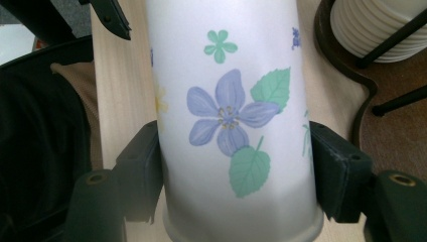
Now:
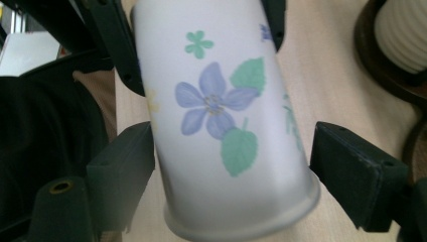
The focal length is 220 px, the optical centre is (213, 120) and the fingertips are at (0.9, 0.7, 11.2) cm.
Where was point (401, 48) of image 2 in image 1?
[350, 36]
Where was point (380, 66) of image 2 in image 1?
[334, 51]
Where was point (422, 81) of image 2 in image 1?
[368, 64]
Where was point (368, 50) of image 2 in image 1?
[325, 38]
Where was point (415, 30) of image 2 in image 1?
[359, 20]
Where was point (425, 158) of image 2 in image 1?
[369, 129]
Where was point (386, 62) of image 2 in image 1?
[339, 47]
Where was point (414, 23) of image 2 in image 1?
[357, 13]
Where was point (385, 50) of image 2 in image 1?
[338, 37]
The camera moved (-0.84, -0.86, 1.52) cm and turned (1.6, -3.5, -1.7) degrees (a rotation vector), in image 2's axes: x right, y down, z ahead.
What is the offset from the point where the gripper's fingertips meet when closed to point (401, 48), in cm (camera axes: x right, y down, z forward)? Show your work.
In image 1: (350, 36)
Lens distortion: small
Without the rotation = (350, 36) rotated by (-1.6, 3.5, 1.7) degrees = (370, 44)
Parallax in x = 370 - 401 = -31 px
Pixels from centre = 370 - 213 = 157 px
Depth = (focal length * move right - pixels from centre * move ahead) / parallax = (220 * (-0.84) - 157 * 1.52) / (-31) = (-184.8 - 238.64) / (-31) = -423.44 / (-31) = 13.7 cm
Right of the camera: about 11.9 cm
Down from the camera: about -4.5 cm
Offset = (right, down, depth) - fingertips = (11.9, -4.5, 13.7) - (0.9, 0.7, 11.2) = (11.0, -5.2, 2.5) cm
Is that point where the fingertips would close? no
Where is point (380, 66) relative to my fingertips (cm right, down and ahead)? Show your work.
In image 1: (334, 51)
Lens distortion: small
Without the rotation = (334, 51) rotated by (-1.6, 3.5, 1.7) degrees = (353, 59)
Parallax in x = 353 - 380 = -27 px
Pixels from centre = 353 - 213 = 140 px
Depth = (focal length * move right - pixels from centre * move ahead) / parallax = (220 * (-0.84) - 140 * 1.52) / (-27) = (-184.8 - 212.8) / (-27) = -397.6 / (-27) = 14.7 cm
Right of the camera: about 11.3 cm
Down from the camera: about -3.7 cm
Offset = (right, down, depth) - fingertips = (11.3, -3.7, 14.7) - (0.9, 0.7, 11.2) = (10.4, -4.4, 3.5) cm
Is that point where the fingertips would close? no
